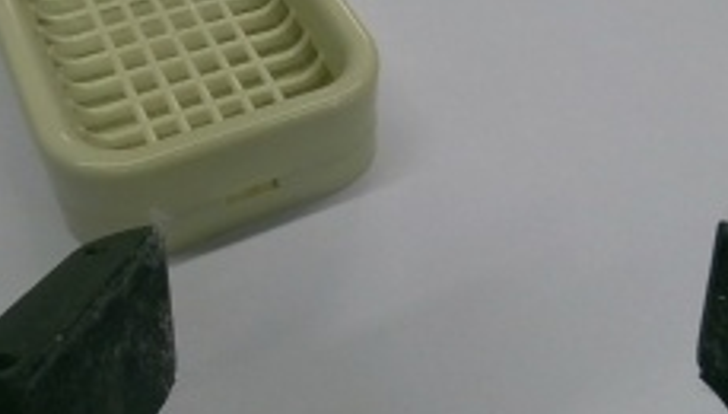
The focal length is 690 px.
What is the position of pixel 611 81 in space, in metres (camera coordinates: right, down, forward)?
(0.079, -0.040, 0.221)

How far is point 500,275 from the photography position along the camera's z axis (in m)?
0.17

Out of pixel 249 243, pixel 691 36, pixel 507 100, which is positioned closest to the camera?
pixel 249 243

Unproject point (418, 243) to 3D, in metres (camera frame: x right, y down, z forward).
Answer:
(0.014, 0.010, 0.178)

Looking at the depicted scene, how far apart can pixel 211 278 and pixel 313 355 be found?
0.104ft

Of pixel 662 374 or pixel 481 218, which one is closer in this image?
pixel 662 374

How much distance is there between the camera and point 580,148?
0.666ft

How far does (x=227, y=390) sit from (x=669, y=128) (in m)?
0.15

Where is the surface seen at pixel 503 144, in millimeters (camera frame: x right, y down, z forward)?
(41, -18, 201)

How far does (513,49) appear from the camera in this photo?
0.23m

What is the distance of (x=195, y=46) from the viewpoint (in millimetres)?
198

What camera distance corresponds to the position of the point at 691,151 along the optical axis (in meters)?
0.21

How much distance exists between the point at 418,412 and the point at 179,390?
5.3 cm

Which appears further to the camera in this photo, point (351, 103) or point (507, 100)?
point (507, 100)

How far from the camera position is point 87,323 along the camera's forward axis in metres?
0.07

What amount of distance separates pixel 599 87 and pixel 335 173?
96mm

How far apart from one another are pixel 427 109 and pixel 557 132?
0.129ft

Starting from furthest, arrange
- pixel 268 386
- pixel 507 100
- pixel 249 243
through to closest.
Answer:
pixel 507 100 > pixel 249 243 > pixel 268 386

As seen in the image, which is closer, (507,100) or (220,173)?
(220,173)

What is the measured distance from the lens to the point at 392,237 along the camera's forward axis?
17.9cm

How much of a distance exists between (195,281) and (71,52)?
0.08 meters

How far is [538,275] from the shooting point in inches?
6.91

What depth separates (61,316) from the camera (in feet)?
0.24
